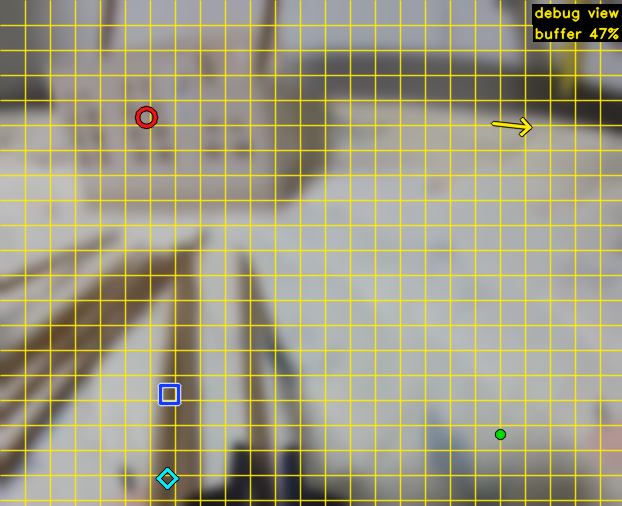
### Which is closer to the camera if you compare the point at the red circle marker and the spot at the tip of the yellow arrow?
Should be the point at the red circle marker.

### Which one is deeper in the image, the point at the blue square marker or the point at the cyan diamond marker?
the point at the blue square marker

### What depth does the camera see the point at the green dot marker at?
I'd say 174 millimetres.

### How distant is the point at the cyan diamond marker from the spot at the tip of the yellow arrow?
About 409 millimetres.

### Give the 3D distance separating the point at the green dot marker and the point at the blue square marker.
Around 152 millimetres.

